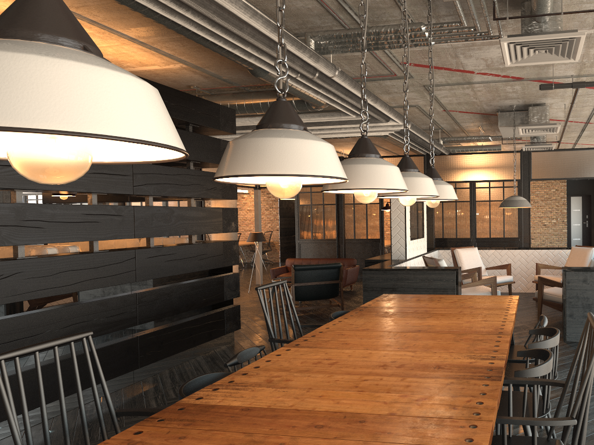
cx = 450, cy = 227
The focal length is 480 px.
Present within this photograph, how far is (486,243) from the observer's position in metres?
10.9

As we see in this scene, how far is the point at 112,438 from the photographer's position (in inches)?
58.0

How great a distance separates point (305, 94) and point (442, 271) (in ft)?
8.17

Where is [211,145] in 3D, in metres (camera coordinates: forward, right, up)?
(5.27, -2.61, 0.89)

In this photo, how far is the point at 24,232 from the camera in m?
3.34

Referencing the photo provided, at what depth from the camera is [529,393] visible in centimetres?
264

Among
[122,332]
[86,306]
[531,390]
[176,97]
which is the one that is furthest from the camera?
[176,97]

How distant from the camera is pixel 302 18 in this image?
13.0 ft

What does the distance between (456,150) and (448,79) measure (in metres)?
4.73

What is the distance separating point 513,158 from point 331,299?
14.7ft

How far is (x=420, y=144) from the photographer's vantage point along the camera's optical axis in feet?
27.6

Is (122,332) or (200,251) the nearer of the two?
(122,332)

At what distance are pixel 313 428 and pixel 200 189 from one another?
14.2 feet

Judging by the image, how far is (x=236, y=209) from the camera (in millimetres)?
5704

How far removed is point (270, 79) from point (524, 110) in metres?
4.25

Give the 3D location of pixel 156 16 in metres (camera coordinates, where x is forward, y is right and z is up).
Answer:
(3.17, -1.94, 1.39)

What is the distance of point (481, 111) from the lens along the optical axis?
7.68 meters

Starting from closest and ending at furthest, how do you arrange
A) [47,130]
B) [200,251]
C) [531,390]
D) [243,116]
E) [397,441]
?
[47,130] → [397,441] → [531,390] → [200,251] → [243,116]

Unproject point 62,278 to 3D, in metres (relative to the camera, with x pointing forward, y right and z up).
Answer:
(3.60, -2.89, -0.38)

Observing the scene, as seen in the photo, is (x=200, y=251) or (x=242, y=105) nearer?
(x=200, y=251)

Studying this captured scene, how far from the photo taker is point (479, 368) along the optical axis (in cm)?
208

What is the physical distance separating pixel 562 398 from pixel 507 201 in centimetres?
524

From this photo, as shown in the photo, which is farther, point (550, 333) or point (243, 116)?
point (243, 116)
